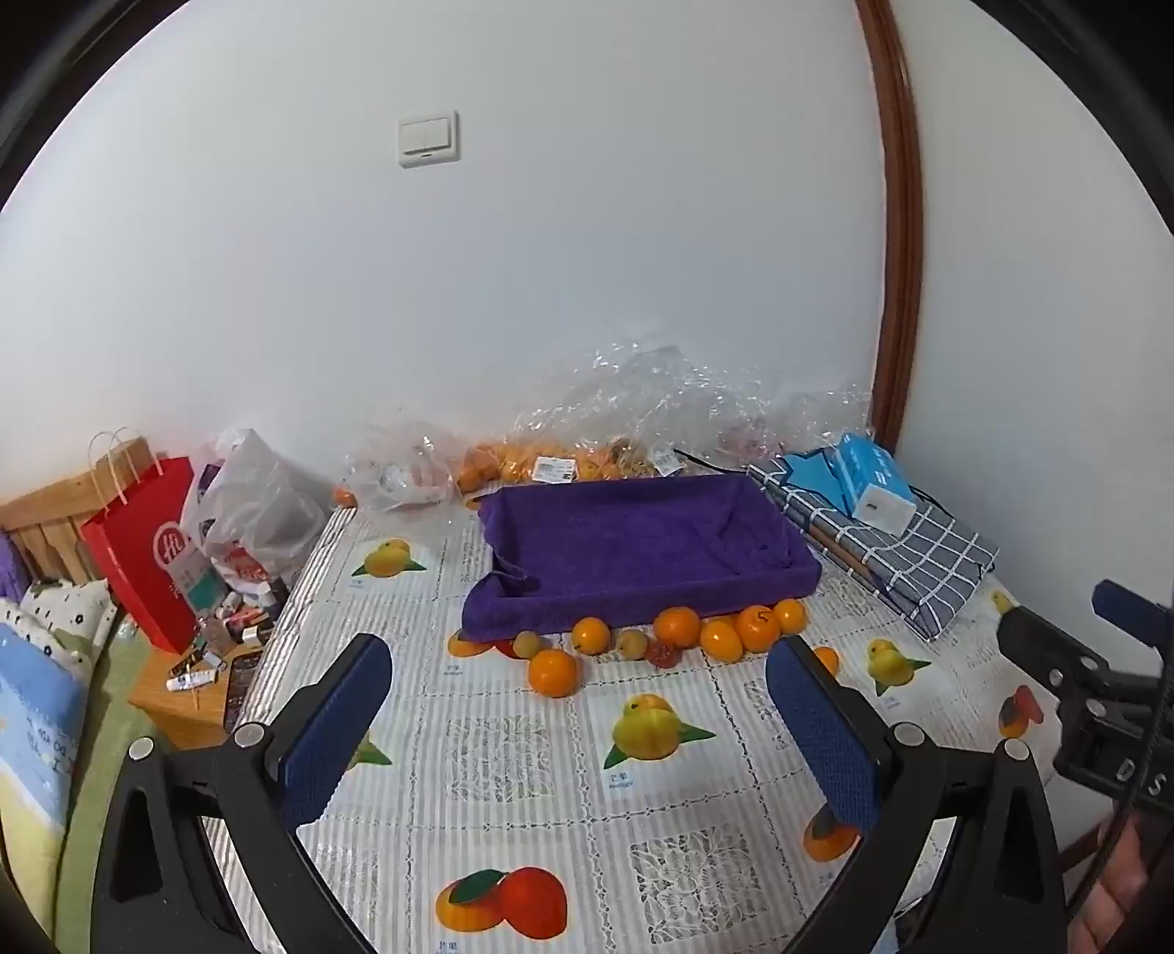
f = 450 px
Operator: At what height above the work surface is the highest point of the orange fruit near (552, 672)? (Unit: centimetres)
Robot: 2.9
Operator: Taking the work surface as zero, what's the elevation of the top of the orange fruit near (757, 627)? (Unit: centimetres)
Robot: 3.4
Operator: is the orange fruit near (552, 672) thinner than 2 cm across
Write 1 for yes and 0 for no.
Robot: 0
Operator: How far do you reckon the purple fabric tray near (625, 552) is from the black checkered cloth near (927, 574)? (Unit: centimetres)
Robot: 37.0
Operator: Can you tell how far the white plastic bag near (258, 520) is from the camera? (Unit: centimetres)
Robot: 53.8
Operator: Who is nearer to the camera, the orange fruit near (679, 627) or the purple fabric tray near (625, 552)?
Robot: orange fruit
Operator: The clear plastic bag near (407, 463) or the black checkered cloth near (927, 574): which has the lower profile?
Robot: black checkered cloth
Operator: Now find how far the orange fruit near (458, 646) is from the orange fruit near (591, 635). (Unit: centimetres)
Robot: 12.3
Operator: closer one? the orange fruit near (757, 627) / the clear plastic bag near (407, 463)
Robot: orange fruit
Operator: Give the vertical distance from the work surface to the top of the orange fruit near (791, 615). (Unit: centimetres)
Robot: 2.6
